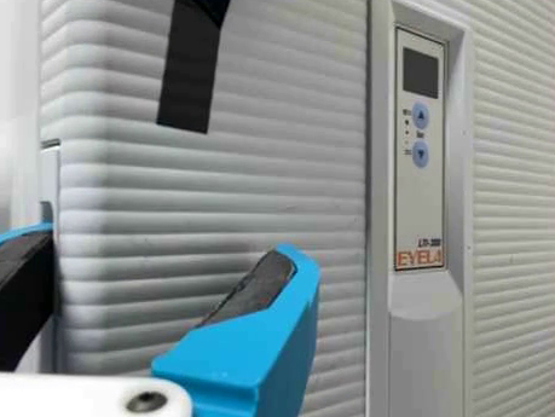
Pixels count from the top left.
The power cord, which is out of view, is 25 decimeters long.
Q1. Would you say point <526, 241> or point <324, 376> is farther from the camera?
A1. point <526, 241>

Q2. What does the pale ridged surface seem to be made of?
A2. It seems to be made of molded plastic.

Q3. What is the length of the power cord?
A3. The power cord is 25 decimeters long.

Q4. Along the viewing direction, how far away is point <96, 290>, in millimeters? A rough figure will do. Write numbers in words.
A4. one hundred twenty millimetres

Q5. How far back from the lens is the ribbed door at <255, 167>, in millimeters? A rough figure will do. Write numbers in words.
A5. one hundred forty-four millimetres

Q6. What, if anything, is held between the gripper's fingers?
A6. Nothing clearly held

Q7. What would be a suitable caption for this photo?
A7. A gripper's fingers reach toward a lab appliance with a ribbed front.

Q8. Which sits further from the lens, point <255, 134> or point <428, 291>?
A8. point <428, 291>

